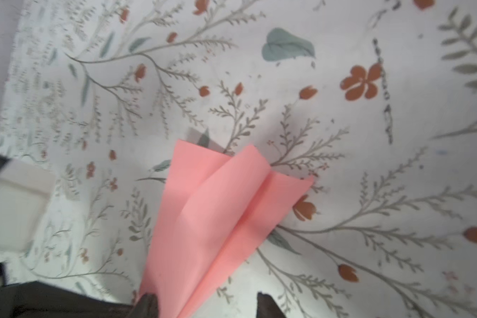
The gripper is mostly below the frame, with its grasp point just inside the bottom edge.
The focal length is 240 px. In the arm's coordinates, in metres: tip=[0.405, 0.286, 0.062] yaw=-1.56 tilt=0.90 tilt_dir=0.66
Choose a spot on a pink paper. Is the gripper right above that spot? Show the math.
Pink paper: pixel (226, 198)
Where the gripper would land: (253, 285)
Gap right in the picture ≈ -0.004 m
Gap up in the picture ≈ 0.042 m
Picture right, in the arm's axes = (cos(yaw), sin(yaw)) = (cos(-1.56), sin(-1.56)) = (0.011, -1.000)
Picture up, in the arm's axes = (-sin(yaw), cos(yaw)) = (1.000, 0.011)
Move = gap right × picture right + gap up × picture up = -0.004 × (0.011, -1.000) + 0.042 × (1.000, 0.011) = (0.042, 0.004) m
Goal = tip + move = (0.405, 0.286) + (0.042, 0.004) = (0.447, 0.290) m
Length of the move = √(0.042² + 0.004²) = 0.042 m
Lined up (within 0.02 m)? 0.042 ≥ 0.02, so no
